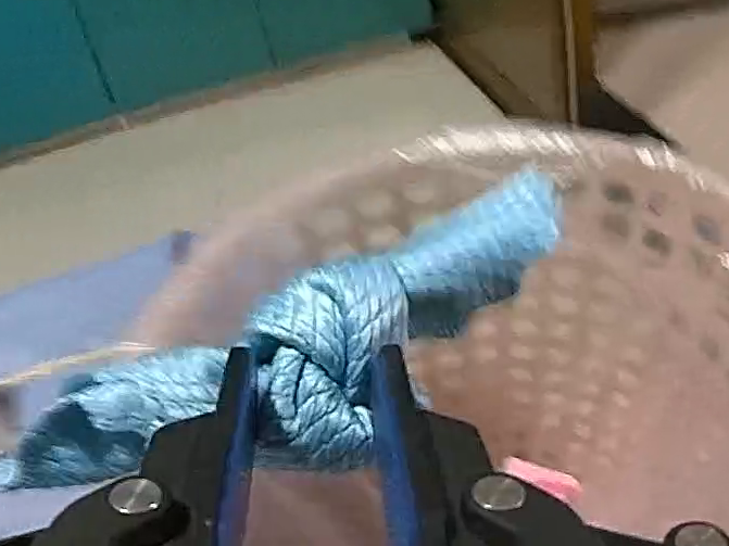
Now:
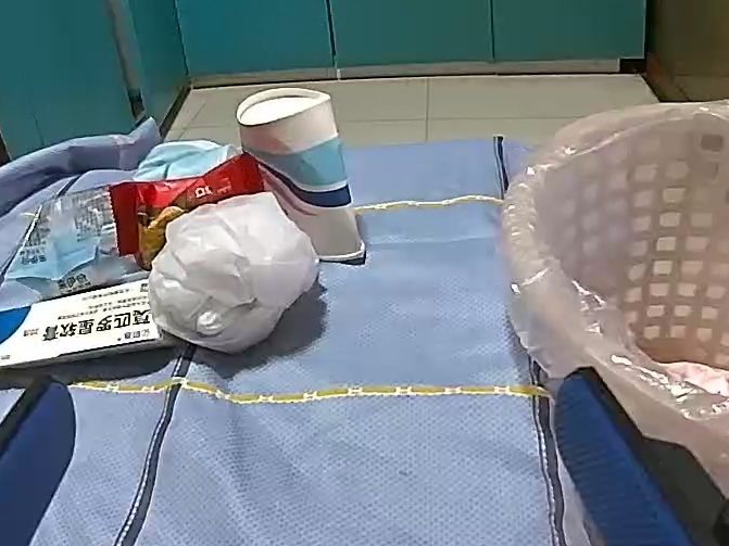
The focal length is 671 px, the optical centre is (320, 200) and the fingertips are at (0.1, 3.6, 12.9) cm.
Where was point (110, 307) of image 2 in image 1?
out of view
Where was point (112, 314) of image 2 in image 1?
out of view
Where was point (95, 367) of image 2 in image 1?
out of view
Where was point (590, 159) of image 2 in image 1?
[243, 268]
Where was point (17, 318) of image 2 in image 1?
out of view
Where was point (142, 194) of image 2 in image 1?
out of view
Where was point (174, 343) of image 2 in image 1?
out of view
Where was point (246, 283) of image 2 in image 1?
out of view
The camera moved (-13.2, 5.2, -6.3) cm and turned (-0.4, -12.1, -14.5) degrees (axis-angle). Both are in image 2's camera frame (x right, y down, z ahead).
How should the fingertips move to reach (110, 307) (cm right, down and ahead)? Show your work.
Match in image 1: out of view, so can't triangulate
Depth ≈ 32.3 cm
Right of the camera ≈ -10.6 cm
Down from the camera ≈ 5.4 cm
From the fingertips = (right, down, depth) − fingertips = (-10.6, 5.4, 32.3) − (0.1, 3.6, 12.9) = (-10.7, 1.8, 19.4) cm
Between the fingers? no
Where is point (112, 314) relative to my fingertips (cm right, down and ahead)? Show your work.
Match in image 1: out of view, so can't triangulate
Depth ≈ 32.0 cm
Right of the camera ≈ -10.4 cm
Down from the camera ≈ 5.7 cm
From the fingertips = (right, down, depth) − fingertips = (-10.4, 5.7, 32.0) − (0.1, 3.6, 12.9) = (-10.5, 2.1, 19.1) cm
Between the fingers? no
